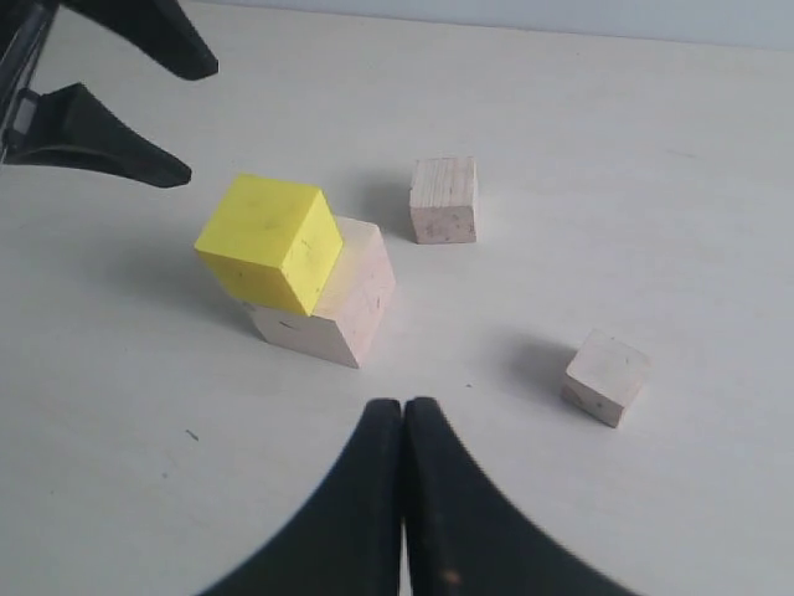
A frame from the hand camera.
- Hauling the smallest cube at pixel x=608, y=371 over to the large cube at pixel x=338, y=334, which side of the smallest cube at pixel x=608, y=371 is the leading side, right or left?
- left
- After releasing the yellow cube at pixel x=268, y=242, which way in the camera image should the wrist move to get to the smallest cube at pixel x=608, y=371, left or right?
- right
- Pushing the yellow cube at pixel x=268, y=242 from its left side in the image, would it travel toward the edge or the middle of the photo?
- the middle
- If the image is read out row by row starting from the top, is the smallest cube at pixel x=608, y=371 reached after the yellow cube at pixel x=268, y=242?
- yes
